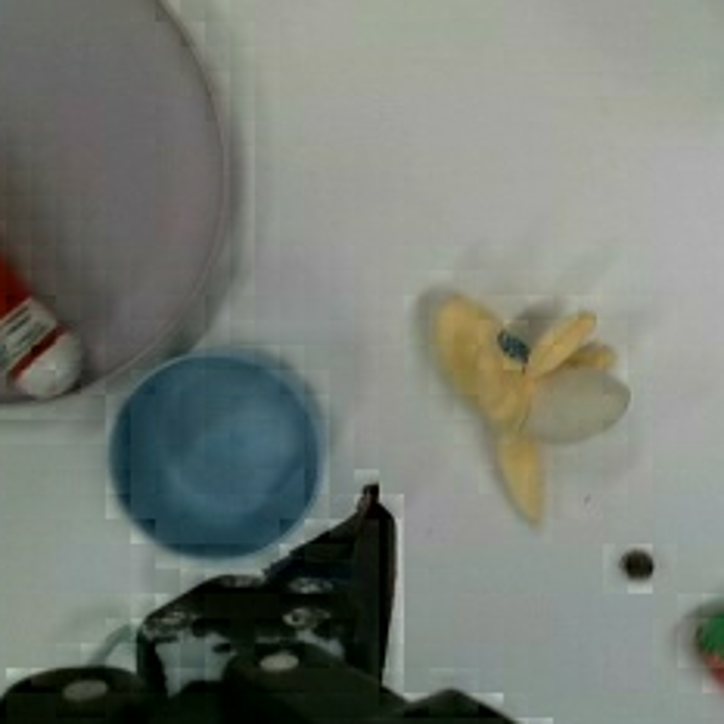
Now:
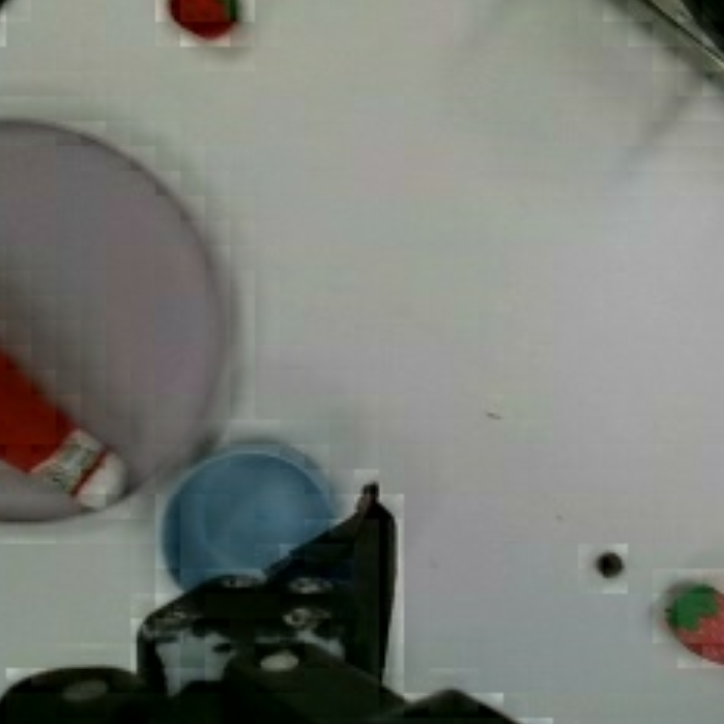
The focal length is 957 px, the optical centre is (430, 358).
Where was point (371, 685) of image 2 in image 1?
on the gripper
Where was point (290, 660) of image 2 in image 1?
on the gripper
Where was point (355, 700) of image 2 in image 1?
on the gripper
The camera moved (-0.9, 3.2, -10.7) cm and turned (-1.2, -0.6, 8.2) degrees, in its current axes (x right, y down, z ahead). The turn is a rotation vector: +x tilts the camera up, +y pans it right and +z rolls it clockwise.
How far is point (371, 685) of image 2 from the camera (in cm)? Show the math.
Same point in image 1: it moves with the camera, so can't triangulate
Depth ≈ 9.8 cm
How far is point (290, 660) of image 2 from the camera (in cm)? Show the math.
Same point in image 1: it moves with the camera, so can't triangulate
Depth ≈ 10.0 cm
